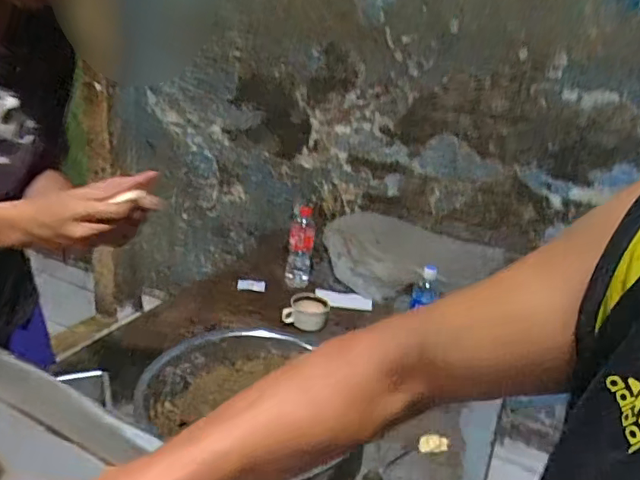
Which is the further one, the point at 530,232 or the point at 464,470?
the point at 530,232

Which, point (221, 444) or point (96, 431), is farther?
point (96, 431)

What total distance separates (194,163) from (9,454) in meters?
1.838

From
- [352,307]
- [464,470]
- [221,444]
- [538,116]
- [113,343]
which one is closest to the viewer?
[221,444]

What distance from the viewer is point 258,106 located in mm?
2066

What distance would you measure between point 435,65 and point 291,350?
1025 mm

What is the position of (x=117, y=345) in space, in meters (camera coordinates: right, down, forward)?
(-0.436, 0.228, 1.114)

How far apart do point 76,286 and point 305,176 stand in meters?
1.450

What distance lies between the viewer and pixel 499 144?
1608mm

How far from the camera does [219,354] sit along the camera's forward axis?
3.074 feet

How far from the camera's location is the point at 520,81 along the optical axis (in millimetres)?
1552

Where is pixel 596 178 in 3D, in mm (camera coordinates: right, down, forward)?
(835, -185, 1565)

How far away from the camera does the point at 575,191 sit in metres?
1.592

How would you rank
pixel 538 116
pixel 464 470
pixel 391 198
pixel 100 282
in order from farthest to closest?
pixel 100 282, pixel 391 198, pixel 538 116, pixel 464 470

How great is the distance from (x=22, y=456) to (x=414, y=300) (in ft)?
2.984

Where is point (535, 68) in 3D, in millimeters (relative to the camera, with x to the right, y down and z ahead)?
(631, -502, 1515)

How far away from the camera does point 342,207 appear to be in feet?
6.267

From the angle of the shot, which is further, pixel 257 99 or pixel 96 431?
pixel 257 99

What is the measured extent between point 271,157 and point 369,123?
1.442 feet

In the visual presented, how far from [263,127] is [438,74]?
78.6 cm

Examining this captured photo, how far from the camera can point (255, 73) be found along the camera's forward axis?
6.496ft

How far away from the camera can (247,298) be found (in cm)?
133.6

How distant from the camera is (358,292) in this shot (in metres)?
1.418
